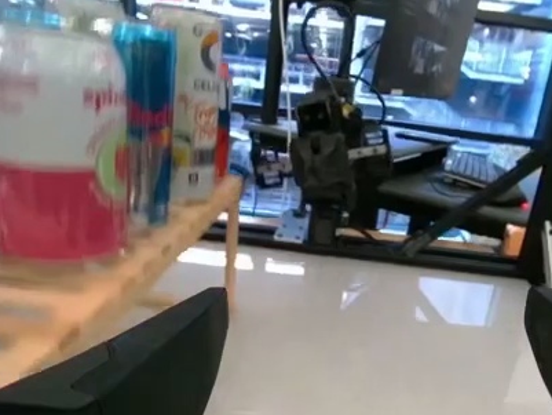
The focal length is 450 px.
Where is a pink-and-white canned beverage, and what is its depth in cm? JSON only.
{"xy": [54, 77], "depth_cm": 20.2}
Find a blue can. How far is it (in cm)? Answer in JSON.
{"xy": [145, 43], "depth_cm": 26.9}
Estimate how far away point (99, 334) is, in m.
0.21
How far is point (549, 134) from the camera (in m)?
0.71
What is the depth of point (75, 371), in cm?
6.5
